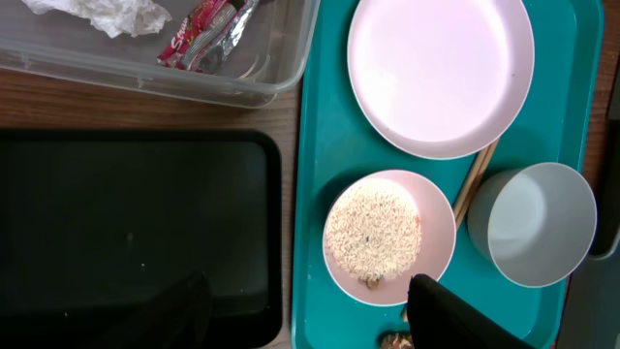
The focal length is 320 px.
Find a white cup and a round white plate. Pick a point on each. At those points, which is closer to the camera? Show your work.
White cup: at (533, 209), depth ≈ 34.0 cm
Round white plate: at (440, 53), depth ≈ 30.7 cm
Depths: 30.7 < 34.0
Answer: round white plate
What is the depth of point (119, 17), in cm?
22.7
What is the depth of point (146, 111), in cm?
26.9
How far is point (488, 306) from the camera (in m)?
0.349
